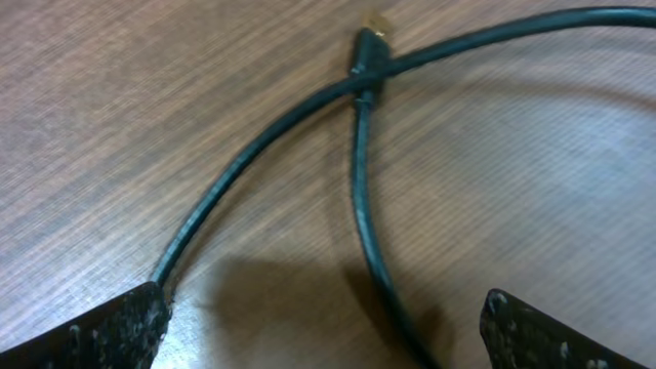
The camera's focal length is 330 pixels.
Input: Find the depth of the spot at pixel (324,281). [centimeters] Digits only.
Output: 11.6
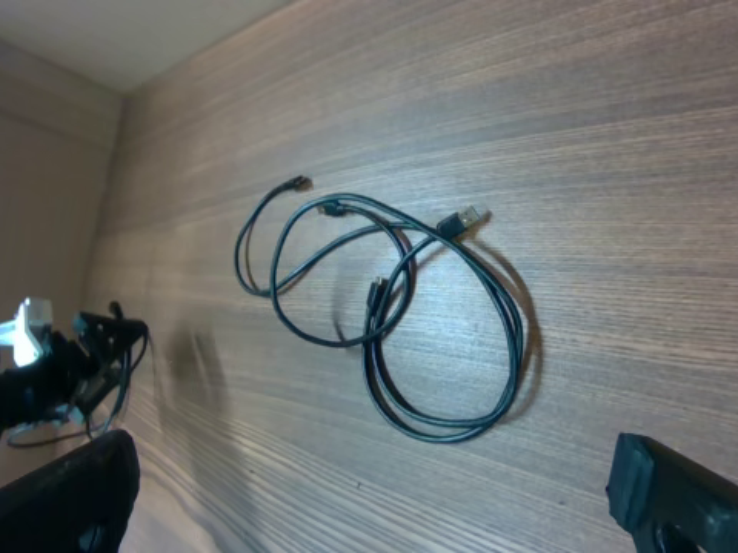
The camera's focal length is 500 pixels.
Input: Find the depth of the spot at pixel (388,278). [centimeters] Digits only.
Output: 43.0
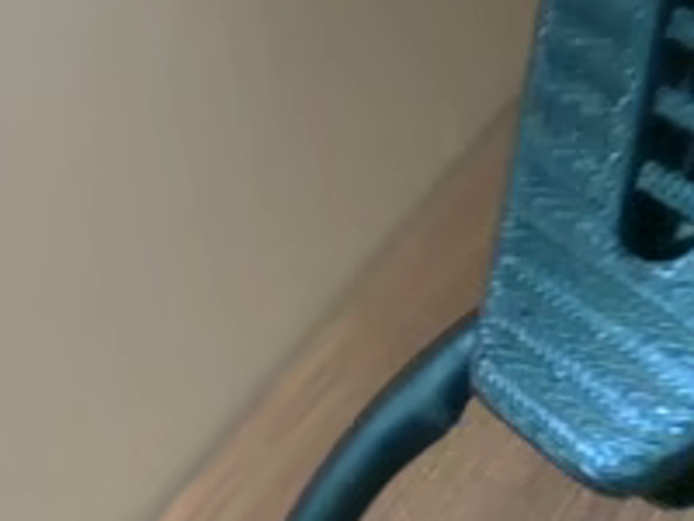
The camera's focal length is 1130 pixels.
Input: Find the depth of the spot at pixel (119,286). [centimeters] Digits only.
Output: 56.5
